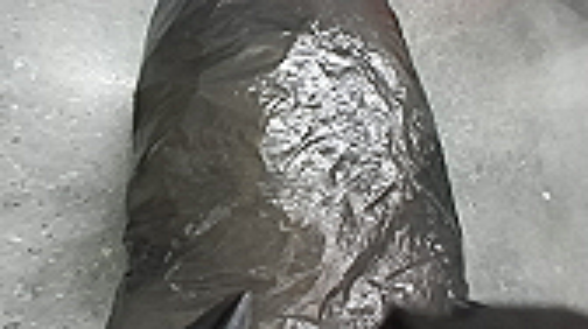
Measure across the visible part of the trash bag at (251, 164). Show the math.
Real span ≈ 21.0 cm
Edges: (138, 164), (442, 164)
Apparent span = 442 − 138 = 304 px
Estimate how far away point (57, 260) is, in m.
0.29
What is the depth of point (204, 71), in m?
0.19
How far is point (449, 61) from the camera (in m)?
0.67
